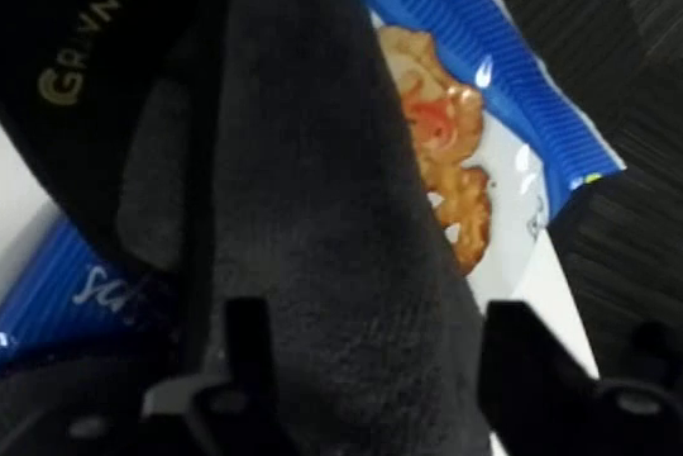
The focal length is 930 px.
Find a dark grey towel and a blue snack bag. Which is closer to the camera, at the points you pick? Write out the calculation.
Dark grey towel: at (234, 100), depth ~ 20.3 cm
Blue snack bag: at (510, 147), depth ~ 29.0 cm
Depths: 20.3 < 29.0
Closer to the camera: dark grey towel
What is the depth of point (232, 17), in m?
0.206
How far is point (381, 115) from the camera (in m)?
0.212
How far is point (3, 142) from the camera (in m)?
0.229
